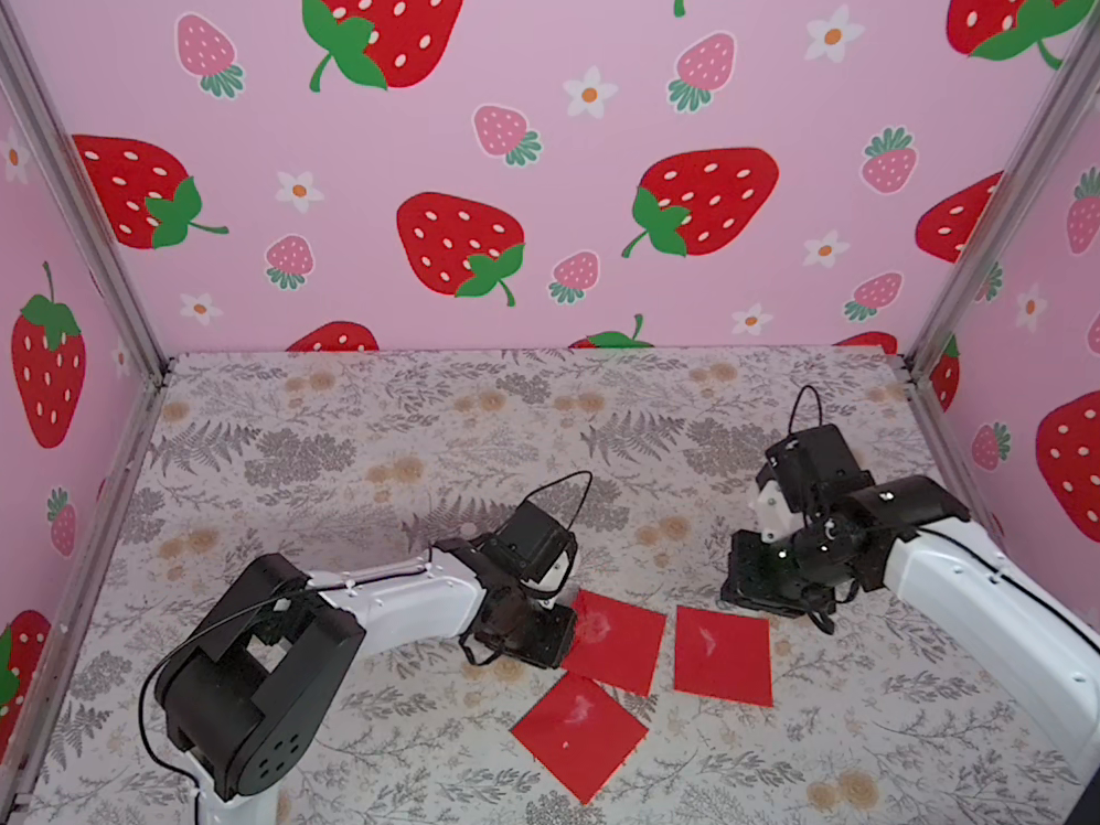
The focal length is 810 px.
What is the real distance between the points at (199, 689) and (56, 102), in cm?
78.5
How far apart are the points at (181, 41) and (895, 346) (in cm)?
109.4
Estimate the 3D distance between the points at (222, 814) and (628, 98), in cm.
85.3
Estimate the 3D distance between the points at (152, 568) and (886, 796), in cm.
88.2
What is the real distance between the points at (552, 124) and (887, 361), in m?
0.656
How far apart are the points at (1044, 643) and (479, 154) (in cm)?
79.8
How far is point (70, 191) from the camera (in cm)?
100.0
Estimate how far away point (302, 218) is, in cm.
108.3
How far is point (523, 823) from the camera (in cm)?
82.5
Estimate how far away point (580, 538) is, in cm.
104.0
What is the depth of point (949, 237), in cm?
110.6
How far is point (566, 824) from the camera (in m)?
0.820
